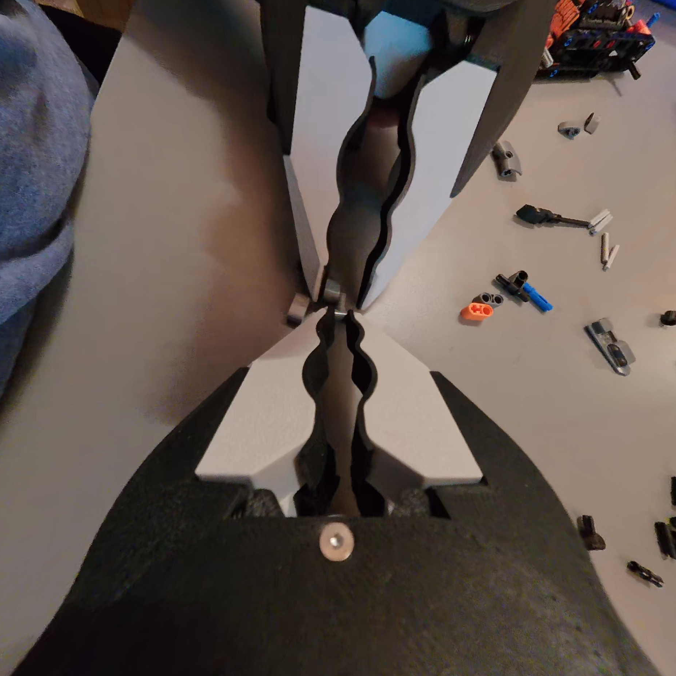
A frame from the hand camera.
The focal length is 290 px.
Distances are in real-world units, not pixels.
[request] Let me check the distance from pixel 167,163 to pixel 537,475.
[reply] Best guess: 21.1 cm.
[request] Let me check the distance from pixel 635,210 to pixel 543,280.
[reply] Best guess: 12.1 cm.
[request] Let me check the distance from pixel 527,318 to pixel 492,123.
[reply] Best guess: 11.6 cm.
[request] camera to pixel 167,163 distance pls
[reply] It's about 16.2 cm away.
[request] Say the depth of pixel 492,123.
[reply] 10.9 cm.
